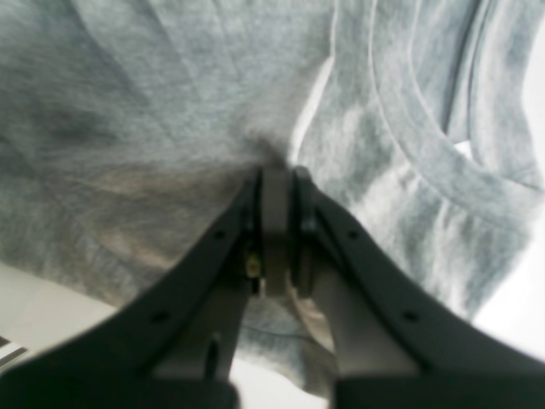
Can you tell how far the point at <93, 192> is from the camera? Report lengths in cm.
13.6 cm, roughly.

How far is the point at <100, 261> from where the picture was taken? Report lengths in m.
The camera is 0.141 m from the point at <100, 261>.

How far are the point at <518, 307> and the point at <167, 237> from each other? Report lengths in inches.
Around 7.0 in, point to point.

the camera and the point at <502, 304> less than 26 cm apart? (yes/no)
yes

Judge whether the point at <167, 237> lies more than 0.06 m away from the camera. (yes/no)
yes

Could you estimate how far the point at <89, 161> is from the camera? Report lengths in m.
The camera is 0.133 m from the point at <89, 161>.

